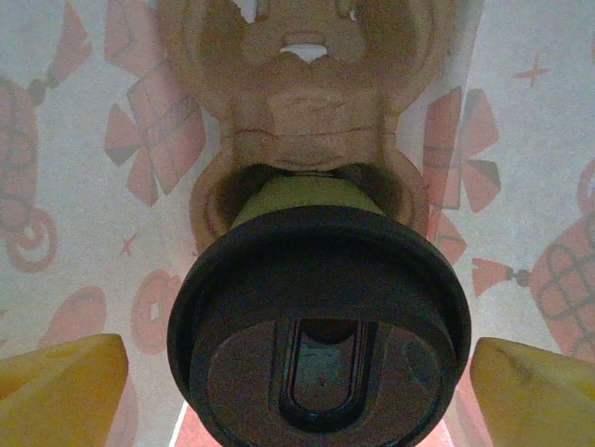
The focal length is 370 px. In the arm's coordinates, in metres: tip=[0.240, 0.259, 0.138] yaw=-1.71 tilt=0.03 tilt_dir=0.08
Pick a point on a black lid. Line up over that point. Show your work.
Black lid: at (300, 270)
Where the gripper would land: (300, 354)
Error right in the picture ~ 0.000 m
Error up in the picture ~ 0.023 m
Picture right, in the arm's axes = (cos(yaw), sin(yaw)) = (cos(-1.71), sin(-1.71)) = (-0.139, -0.990)
Picture up, in the arm's axes = (-sin(yaw), cos(yaw)) = (0.990, -0.139)
Move = error right * picture right + error up * picture up = 0.000 * (-0.139, -0.990) + 0.023 * (0.990, -0.139) = (0.023, -0.003) m
Target = tip + move = (0.240, 0.259) + (0.023, -0.003) = (0.263, 0.256) m
Length of the move = sqrt(0.023**2 + (-0.003)**2) = 0.023 m
Lined up before the move (within 0.02 m)? 0.023 >= 0.02, so no
